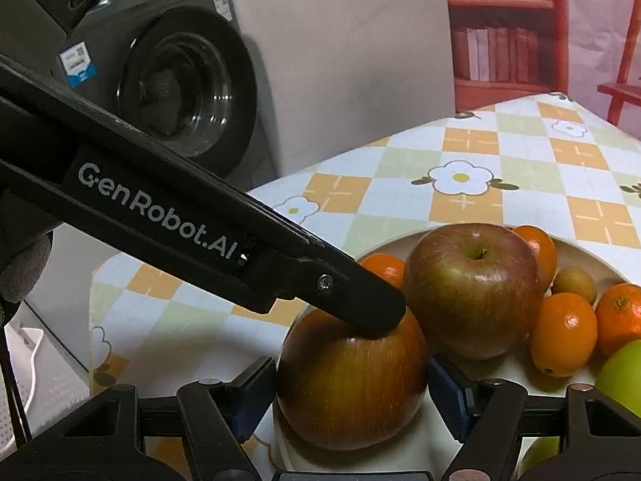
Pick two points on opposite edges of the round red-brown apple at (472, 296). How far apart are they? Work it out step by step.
Real size ≈ 6.2 cm
Edge pixels: (462, 223), (482, 359)
Size in the image = √((482 − 462)² + (359 − 223)²) = 137 px
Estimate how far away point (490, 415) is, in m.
0.08
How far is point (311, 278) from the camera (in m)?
0.11
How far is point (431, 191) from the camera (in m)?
0.31
